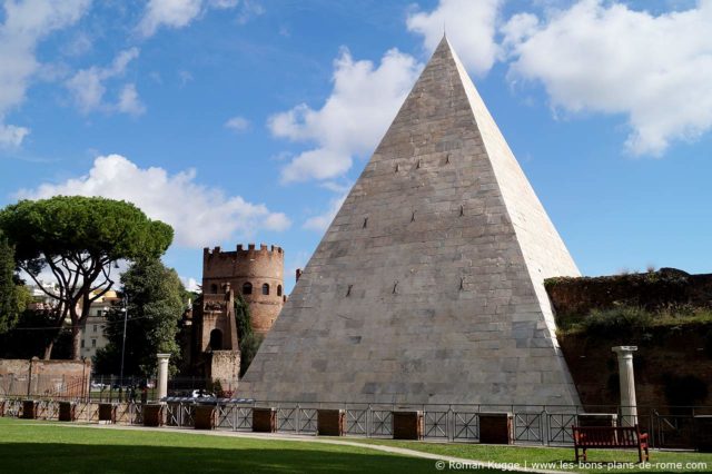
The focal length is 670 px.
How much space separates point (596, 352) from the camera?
1639 cm

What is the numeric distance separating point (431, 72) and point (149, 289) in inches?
999

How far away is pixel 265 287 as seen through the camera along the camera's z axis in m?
59.4

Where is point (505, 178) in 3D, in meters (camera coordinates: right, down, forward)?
(4.39, -1.71, 19.67)

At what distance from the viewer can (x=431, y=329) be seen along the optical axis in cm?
1773

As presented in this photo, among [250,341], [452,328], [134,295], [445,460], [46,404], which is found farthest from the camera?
[250,341]

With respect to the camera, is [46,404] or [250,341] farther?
[250,341]

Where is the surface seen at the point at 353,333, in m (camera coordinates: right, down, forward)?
(-0.08, 2.69, 18.75)

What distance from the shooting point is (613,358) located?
16.3m

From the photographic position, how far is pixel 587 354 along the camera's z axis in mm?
16391

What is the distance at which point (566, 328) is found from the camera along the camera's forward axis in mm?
17094

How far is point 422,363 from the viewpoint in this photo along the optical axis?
17422mm

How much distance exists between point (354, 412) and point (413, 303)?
131 inches

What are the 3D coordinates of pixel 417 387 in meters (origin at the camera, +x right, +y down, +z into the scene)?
(1.58, 3.86, 17.17)

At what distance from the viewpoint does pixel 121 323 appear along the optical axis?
134 ft

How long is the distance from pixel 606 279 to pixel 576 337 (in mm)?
2867

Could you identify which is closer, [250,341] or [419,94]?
[419,94]

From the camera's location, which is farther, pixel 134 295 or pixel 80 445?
pixel 134 295

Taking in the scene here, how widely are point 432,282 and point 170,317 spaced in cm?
2659

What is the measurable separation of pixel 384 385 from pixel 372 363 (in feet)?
2.43

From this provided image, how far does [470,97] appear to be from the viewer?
70.2 feet

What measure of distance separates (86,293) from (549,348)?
3242 centimetres

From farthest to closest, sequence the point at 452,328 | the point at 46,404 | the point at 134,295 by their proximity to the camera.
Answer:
1. the point at 134,295
2. the point at 46,404
3. the point at 452,328
